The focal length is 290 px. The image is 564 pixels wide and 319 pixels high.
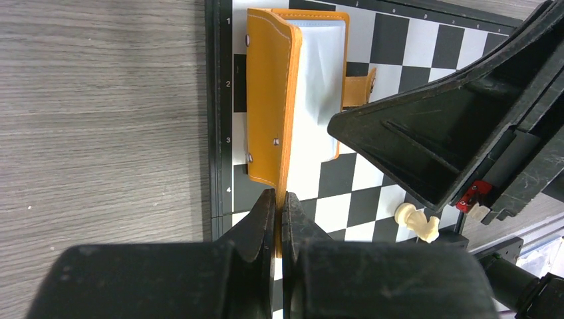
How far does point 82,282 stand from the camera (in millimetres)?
31

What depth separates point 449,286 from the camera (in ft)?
0.101

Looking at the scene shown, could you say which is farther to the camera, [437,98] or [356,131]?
[356,131]

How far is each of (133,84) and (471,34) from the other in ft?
0.937

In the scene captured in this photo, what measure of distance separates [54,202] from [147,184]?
5.2 cm

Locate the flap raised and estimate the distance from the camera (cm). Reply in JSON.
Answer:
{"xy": [279, 199], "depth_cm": 11.7}

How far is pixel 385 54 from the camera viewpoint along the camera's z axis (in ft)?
0.729

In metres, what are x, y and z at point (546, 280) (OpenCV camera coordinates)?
(0.374, 0.171, 0.403)

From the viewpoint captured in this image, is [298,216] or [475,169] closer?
[298,216]

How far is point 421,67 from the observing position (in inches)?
9.60

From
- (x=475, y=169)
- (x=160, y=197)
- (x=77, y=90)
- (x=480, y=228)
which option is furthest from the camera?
(x=480, y=228)

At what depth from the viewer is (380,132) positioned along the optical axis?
0.536 feet

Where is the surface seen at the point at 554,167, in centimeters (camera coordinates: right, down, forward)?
(10.9, 0.3, 11.4)

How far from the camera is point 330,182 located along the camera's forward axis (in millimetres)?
237

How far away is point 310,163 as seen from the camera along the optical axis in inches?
8.71

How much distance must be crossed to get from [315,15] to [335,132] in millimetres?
73

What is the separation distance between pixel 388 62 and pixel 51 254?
271 millimetres

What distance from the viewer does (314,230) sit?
0.090 metres
